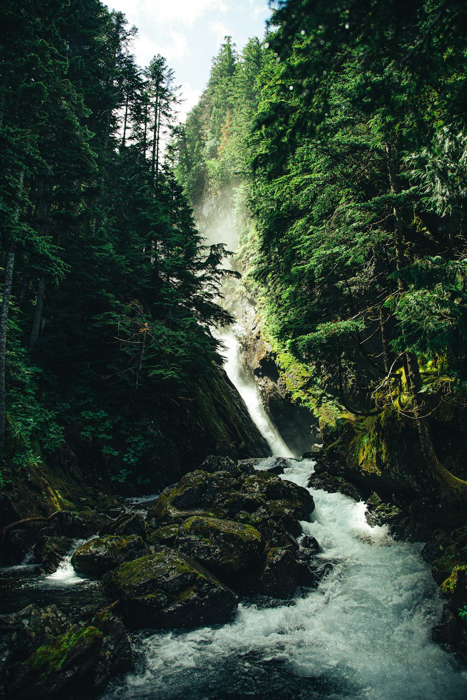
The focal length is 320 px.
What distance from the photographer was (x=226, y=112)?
136ft

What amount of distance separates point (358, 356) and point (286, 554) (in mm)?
8012

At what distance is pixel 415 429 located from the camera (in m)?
7.85

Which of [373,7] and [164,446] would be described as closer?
[373,7]

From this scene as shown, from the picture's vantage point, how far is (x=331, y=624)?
5828mm

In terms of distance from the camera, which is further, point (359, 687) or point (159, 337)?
point (159, 337)

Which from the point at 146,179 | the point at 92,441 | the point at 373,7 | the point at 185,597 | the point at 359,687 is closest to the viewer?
the point at 373,7

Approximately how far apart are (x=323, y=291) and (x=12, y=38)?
13.2m

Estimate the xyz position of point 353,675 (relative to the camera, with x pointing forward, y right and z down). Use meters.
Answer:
(4.79, 1.78, 4.86)

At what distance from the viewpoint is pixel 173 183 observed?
19.3 meters

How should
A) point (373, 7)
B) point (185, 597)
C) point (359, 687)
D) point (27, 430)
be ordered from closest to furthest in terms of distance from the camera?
point (373, 7) < point (359, 687) < point (185, 597) < point (27, 430)

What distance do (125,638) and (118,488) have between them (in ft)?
22.3

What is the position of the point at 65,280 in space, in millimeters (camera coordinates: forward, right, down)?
(14078, -7379, -3040)

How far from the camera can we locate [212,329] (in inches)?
1422

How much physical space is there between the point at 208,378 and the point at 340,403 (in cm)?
836

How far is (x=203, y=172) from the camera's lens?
43.2 metres

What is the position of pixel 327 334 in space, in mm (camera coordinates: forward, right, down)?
(8047, 2346, -380)

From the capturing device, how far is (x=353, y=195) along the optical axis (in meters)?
8.76

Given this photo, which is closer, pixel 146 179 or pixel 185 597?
pixel 185 597

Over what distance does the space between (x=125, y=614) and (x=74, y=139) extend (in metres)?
16.0

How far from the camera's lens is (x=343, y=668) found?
493cm

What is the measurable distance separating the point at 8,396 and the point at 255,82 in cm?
3756

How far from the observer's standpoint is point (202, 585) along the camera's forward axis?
18.9 ft
